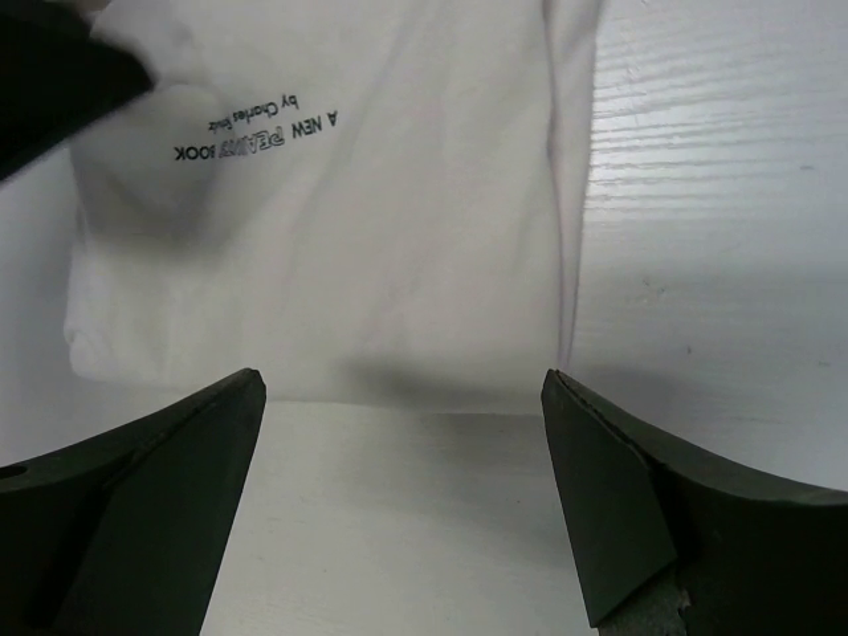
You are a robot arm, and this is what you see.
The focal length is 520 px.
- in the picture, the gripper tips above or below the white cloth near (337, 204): below
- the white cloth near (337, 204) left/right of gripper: left
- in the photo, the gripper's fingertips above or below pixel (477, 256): below
